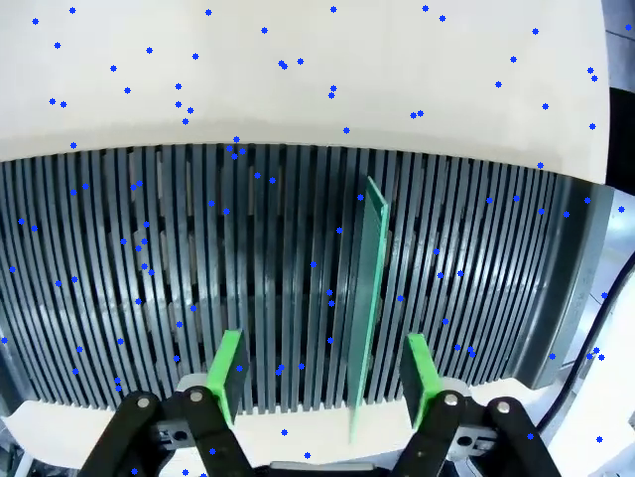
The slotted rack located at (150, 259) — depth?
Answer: 18.2 centimetres
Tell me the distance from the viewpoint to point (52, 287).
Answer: 17.5 centimetres
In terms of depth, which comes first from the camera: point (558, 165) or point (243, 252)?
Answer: point (243, 252)
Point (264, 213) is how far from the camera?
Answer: 18.7 centimetres
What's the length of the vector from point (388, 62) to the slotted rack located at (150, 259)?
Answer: 17.8 centimetres
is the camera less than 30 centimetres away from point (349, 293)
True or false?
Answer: true
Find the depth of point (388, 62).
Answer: 18.9 centimetres
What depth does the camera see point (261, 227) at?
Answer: 18.7 centimetres
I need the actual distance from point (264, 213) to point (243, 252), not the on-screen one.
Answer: 2.4 centimetres
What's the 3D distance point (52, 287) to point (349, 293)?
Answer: 18.6 centimetres
